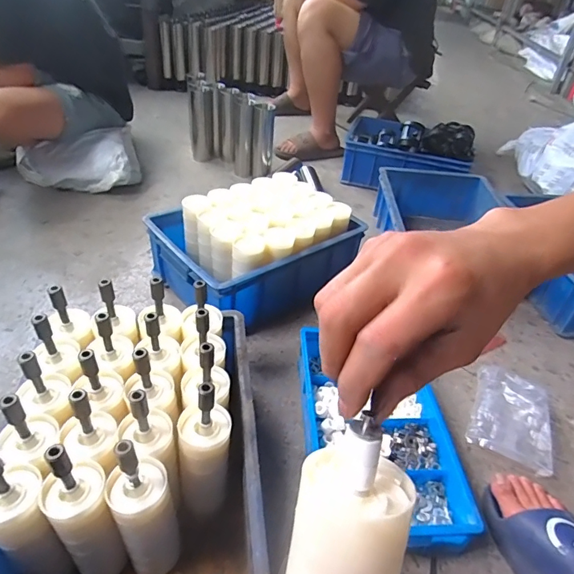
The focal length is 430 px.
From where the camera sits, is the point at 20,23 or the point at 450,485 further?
the point at 20,23

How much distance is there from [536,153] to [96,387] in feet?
5.12

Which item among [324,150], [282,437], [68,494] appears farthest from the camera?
[324,150]

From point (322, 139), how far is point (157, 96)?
0.94 meters

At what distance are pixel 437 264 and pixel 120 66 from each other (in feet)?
4.76

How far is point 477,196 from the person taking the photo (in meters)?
1.27

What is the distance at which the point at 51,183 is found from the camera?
50.15 inches

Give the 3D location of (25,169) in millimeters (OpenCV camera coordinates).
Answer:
(-788, -354, 1312)

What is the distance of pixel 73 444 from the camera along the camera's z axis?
481 millimetres

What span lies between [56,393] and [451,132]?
4.478 ft

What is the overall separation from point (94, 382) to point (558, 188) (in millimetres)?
1432

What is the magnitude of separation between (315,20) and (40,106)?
87.8cm

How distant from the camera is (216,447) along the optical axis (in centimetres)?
49.1

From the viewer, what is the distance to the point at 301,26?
4.650ft

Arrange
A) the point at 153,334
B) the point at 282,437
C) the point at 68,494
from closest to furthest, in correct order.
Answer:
the point at 68,494
the point at 153,334
the point at 282,437

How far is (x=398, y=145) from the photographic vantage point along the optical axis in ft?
4.50

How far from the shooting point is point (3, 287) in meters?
0.95

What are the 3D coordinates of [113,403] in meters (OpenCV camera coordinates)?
(-0.208, 0.140, 0.520)

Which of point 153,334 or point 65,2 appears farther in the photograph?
point 65,2

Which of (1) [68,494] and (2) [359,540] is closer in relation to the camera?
(2) [359,540]

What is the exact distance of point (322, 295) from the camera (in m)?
0.23

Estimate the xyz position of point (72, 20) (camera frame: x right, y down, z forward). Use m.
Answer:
(-0.604, -0.750, 1.226)

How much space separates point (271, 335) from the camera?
2.896 ft
